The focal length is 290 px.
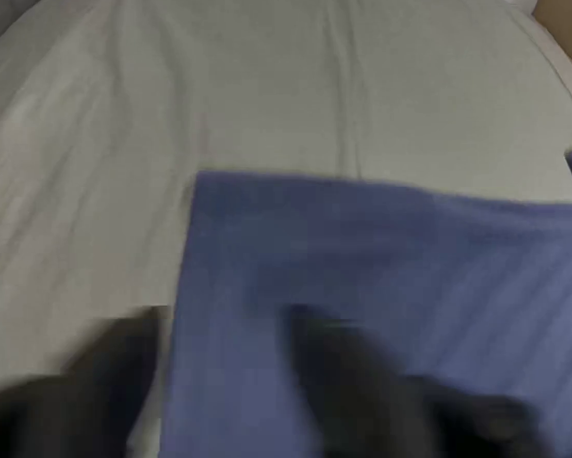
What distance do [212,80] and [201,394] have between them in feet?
0.80

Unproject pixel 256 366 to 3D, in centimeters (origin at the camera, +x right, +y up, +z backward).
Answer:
(-1.3, -7.6, -15.2)

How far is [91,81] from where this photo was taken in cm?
21.9

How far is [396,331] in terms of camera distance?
0.556ft

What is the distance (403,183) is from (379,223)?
44mm

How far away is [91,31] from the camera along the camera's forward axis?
0.846 ft

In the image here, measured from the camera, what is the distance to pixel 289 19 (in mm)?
295

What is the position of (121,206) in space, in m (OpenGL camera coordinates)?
(-0.110, 0.013, -0.175)

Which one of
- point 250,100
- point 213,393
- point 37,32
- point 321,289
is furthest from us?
point 37,32

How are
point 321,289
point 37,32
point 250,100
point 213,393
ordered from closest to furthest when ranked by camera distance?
point 213,393, point 321,289, point 250,100, point 37,32

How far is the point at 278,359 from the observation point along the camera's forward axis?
0.507ft

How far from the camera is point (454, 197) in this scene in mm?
215

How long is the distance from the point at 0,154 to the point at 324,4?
0.43 meters

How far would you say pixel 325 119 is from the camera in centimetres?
22.9

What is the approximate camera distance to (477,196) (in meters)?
0.22

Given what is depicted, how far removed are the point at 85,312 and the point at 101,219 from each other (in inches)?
2.51

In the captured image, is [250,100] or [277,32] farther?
[277,32]

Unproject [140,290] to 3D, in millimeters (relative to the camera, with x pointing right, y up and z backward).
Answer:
(-84, -39, -157)

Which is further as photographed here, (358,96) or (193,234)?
(358,96)

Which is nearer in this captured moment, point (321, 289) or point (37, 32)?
point (321, 289)

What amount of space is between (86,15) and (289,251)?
0.44 m

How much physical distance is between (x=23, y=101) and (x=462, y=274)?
433 mm

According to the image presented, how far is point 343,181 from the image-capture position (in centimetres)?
20.6
